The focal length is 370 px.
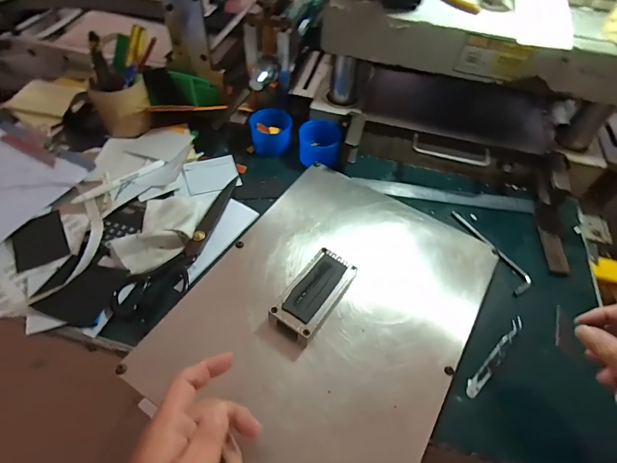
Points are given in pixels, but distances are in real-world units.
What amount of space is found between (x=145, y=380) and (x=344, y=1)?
493 mm

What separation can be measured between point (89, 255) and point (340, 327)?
0.312 meters

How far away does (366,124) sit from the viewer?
0.578 metres

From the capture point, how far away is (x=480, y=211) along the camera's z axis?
0.561m

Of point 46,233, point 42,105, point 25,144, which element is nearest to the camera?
point 46,233

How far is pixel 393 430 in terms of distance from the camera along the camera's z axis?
352mm

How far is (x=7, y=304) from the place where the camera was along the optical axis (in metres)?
0.425

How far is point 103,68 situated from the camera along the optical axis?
1.722 ft

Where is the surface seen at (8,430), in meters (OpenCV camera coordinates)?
(-1.014, 0.673, 1.258)

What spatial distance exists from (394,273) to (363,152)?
0.255 meters

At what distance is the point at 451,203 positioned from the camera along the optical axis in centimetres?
57.3

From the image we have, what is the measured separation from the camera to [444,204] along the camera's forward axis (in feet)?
1.872

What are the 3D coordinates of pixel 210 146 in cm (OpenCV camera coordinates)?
(-16.1, -14.0, 61.2)

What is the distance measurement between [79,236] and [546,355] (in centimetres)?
59.8

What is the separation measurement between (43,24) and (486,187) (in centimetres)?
89.9

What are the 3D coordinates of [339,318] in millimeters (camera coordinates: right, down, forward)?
(35, 98, 417)

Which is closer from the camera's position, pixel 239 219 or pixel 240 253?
pixel 240 253

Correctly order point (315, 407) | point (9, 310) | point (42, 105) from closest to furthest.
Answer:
point (315, 407) < point (9, 310) < point (42, 105)

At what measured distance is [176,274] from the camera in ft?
1.524

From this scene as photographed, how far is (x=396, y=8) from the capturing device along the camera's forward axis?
481 mm

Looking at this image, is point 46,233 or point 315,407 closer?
point 315,407

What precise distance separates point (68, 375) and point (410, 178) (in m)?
1.506

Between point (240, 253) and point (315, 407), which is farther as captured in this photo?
point (240, 253)
